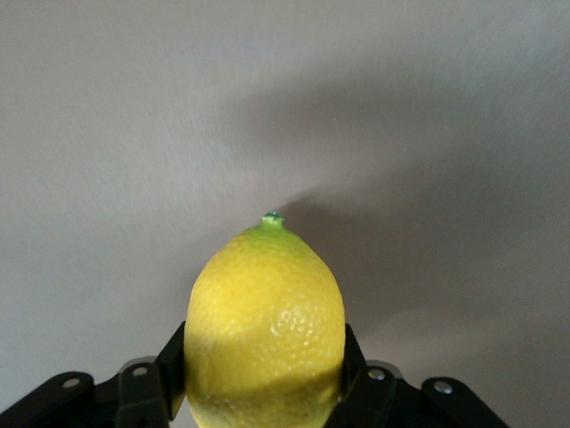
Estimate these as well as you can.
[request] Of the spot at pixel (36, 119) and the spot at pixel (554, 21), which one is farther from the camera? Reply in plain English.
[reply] That would be the spot at pixel (36, 119).
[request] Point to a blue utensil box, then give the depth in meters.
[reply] I don't see the blue utensil box anywhere in the frame.
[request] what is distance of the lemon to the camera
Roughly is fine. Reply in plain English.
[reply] 0.12 metres from the camera.
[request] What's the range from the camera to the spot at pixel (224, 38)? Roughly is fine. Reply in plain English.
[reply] I'd estimate 0.16 metres.
